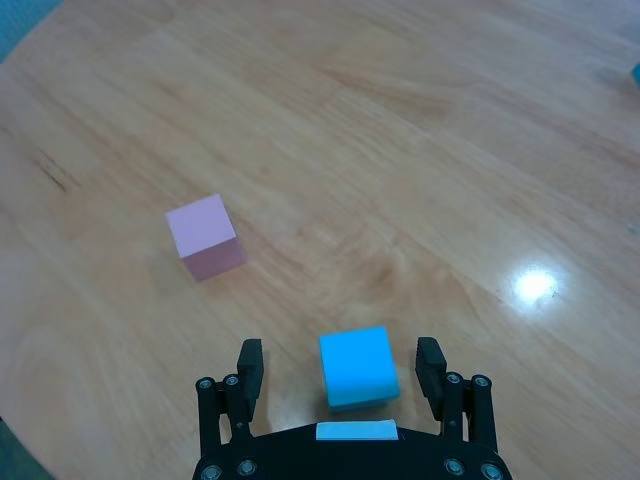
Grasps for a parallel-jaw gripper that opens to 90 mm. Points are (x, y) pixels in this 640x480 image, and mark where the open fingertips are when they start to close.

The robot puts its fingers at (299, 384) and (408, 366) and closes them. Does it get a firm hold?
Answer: Yes

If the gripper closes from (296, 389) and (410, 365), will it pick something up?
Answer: Yes

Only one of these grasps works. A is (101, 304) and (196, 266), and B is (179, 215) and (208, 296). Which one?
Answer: B

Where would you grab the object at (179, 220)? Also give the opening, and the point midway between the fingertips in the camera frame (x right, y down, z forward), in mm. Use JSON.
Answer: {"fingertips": [[166, 263], [254, 229]], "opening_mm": 52, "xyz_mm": [-58, 1, 220]}

